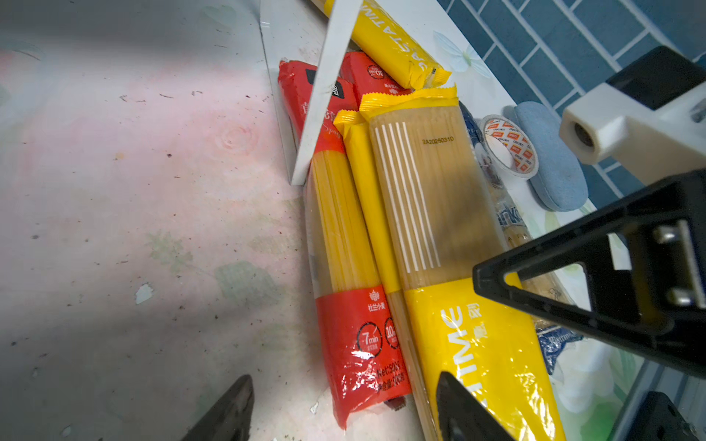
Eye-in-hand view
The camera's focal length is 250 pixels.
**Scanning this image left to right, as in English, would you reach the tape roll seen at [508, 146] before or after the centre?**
after

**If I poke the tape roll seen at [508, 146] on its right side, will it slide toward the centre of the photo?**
yes

